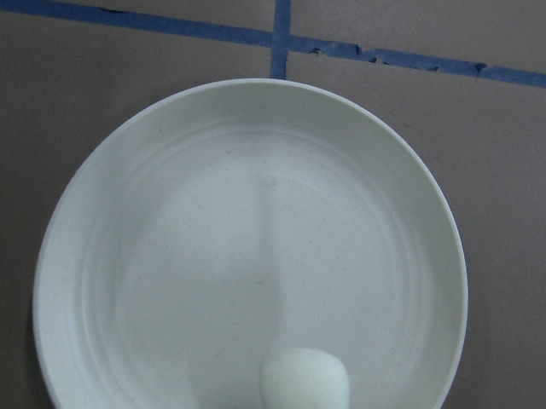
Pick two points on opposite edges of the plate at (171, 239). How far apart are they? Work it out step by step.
True size: about 20.0 cm
Edge pixels: (42, 243), (461, 243)
Size in pixels = 461 - 42 = 419 px
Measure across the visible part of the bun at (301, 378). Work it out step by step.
True size: about 4.2 cm
Edge pixels: (259, 378), (348, 378)
Size in pixels = 348 - 259 = 89 px
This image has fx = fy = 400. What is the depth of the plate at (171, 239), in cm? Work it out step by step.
Depth = focal length * true size / size in pixels = 400 * 20.0 / 419 = 19.1 cm
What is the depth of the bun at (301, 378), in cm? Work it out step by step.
Depth = focal length * true size / size in pixels = 400 * 4.2 / 89 = 18.9 cm
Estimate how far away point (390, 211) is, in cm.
21.7
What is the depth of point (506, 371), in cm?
22.3
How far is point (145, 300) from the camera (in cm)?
19.7
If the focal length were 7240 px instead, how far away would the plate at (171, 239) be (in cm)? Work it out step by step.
Depth = focal length * true size / size in pixels = 7240 * 20.0 / 419 = 345.6 cm
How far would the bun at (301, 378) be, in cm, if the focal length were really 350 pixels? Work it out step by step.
Depth = focal length * true size / size in pixels = 350 * 4.2 / 89 = 16.5 cm
